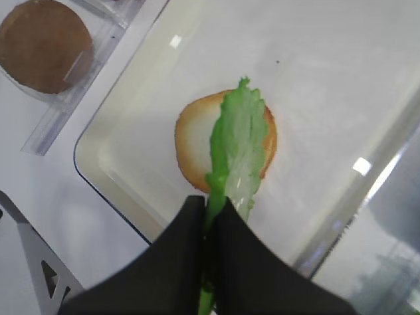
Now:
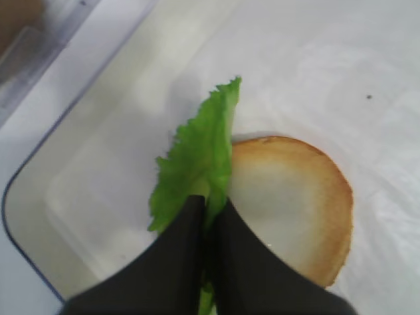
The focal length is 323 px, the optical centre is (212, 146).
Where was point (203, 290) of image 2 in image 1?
moved
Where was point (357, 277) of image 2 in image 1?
[284, 167]
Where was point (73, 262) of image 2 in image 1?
[114, 190]
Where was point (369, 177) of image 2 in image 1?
[284, 106]
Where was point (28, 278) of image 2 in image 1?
[86, 209]
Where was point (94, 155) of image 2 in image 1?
[124, 124]
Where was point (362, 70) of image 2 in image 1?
[274, 46]
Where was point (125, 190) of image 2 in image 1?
[144, 141]
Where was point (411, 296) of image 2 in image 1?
[317, 173]
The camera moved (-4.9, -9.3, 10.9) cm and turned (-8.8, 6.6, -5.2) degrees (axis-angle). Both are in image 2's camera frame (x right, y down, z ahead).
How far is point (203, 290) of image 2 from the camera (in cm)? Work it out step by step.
Match in image 1: it moved, so can't triangulate
Depth ~ 11.3 cm
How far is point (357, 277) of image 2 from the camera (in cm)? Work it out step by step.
Match in image 1: (284, 167)
Lens distortion: small
Without the rotation = (284, 167) rotated by (8.8, -6.6, 5.2) degrees = (246, 122)
Shift in y = 122 - 277 = -155 px
Pixels from centre = 122 - 146 = -24 px
Depth = (focal length * move down - pixels from centre * move ahead) / shift = (323 * (-9.3) - (-24) * 10.9) / (-155) = (-3003.9 - (-261.6)) / (-155) = -2742.3 / (-155) = 17.7 cm
